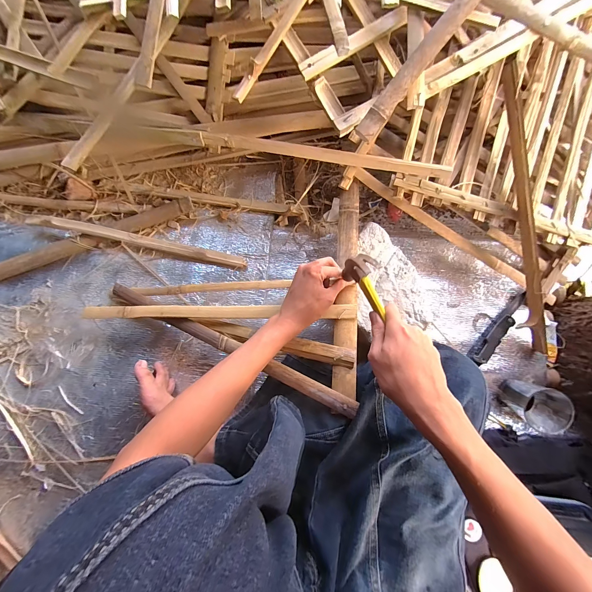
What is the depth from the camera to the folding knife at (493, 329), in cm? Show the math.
Opposite edges: (524, 292), (473, 362)
True size parallel to the image plane ~ 17.1 cm
Size in pixels = sqrt((524 - 473)**2 + (362 - 292)**2) = 87 px
Focal length ~ 260 px
Depth = focal length * true size / size in pixels = 260 * 17.1 / 87 = 51.1 cm
